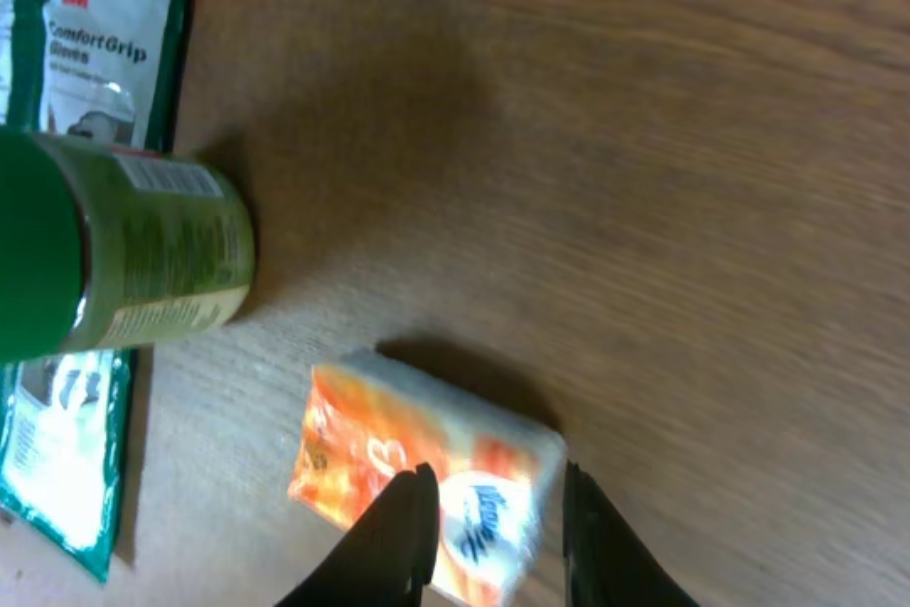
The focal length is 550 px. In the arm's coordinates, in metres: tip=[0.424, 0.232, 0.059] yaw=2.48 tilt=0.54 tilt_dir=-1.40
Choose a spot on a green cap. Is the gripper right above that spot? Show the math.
Green cap: pixel (16, 236)
Where the gripper would land: (581, 408)
Error right in the image ≈ -0.119 m
Error up in the image ≈ 0.048 m
Image right, in the arm's axes = (cos(yaw), sin(yaw)) = (cos(2.48), sin(2.48)) = (-0.789, 0.614)
Image up, in the arm's axes = (-sin(yaw), cos(yaw)) = (-0.614, -0.789)
Move = error right * image right + error up * image up = -0.119 * (-0.789, 0.614) + 0.048 * (-0.614, -0.789) = (0.064, -0.111) m
Goal = tip + move = (0.424, 0.232) + (0.064, -0.111) = (0.488, 0.121) m
Length of the move = sqrt(0.064^2 + (-0.111)^2) = 0.128 m
Lined up (within 0.02 m)? 0.128 >= 0.02, so no
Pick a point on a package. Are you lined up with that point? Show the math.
Package: pixel (391, 420)
Where the gripper would land: (581, 408)
Error right in the image ≈ -0.045 m
Error up in the image ≈ -0.002 m
Image right, in the arm's axes = (cos(yaw), sin(yaw)) = (cos(2.48), sin(2.48)) = (-0.789, 0.614)
Image up, in the arm's axes = (-sin(yaw), cos(yaw)) = (-0.614, -0.789)
Move = error right * image right + error up * image up = -0.045 * (-0.789, 0.614) + (-0.002) * (-0.614, -0.789) = (0.037, -0.026) m
Goal = tip + move = (0.424, 0.232) + (0.037, -0.026) = (0.461, 0.206) m
Length of the move = sqrt(0.037^2 + (-0.026)^2) = 0.045 m
Lined up (within 0.02 m)? 0.045 >= 0.02, so no
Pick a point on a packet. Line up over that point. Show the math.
Packet: pixel (69, 61)
Where the gripper would land: (581, 408)
Error right in the image ≈ -0.204 m
Error up in the image ≈ 0.121 m
Image right, in the arm's axes = (cos(yaw), sin(yaw)) = (cos(2.48), sin(2.48)) = (-0.789, 0.614)
Image up, in the arm's axes = (-sin(yaw), cos(yaw)) = (-0.614, -0.789)
Move = error right * image right + error up * image up = -0.204 * (-0.789, 0.614) + 0.121 * (-0.614, -0.789) = (0.087, -0.221) m
Goal = tip + move = (0.424, 0.232) + (0.087, -0.221) = (0.511, 0.011) m
Length of the move = sqrt(0.087^2 + (-0.221)^2) = 0.238 m
Lined up already (within 0.02 m)? 0.238 >= 0.02, so no
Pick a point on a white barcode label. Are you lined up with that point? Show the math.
White barcode label: pixel (159, 176)
Where the gripper would land: (581, 408)
Error right in the image ≈ -0.125 m
Error up in the image ≈ 0.068 m
Image right, in the arm's axes = (cos(yaw), sin(yaw)) = (cos(2.48), sin(2.48)) = (-0.789, 0.614)
Image up, in the arm's axes = (-sin(yaw), cos(yaw)) = (-0.614, -0.789)
Move = error right * image right + error up * image up = -0.125 * (-0.789, 0.614) + 0.068 * (-0.614, -0.789) = (0.057, -0.130) m
Goal = tip + move = (0.424, 0.232) + (0.057, -0.130) = (0.481, 0.102) m
Length of the move = sqrt(0.057^2 + (-0.130)^2) = 0.142 m
Lined up (within 0.02 m)? 0.142 >= 0.02, so no
